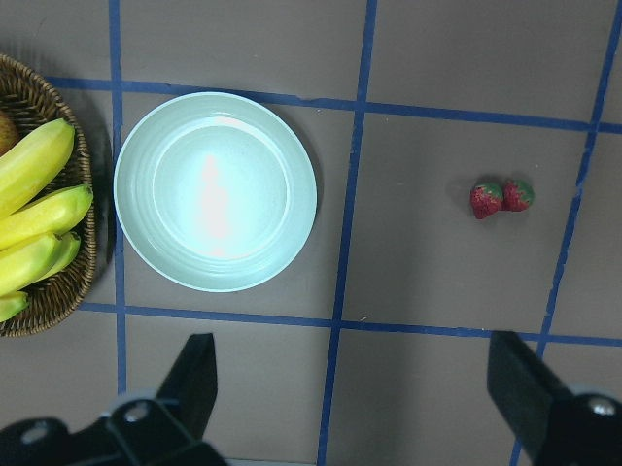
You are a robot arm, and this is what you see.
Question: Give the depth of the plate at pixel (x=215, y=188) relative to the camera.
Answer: 460 millimeters

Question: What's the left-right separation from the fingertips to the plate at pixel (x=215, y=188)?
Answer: 123 millimeters to the left

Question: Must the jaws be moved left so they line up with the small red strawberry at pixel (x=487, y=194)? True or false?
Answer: False

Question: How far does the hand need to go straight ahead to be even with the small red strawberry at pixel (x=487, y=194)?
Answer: 303 millimeters

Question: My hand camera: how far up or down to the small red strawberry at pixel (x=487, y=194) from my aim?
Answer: 14 millimeters up

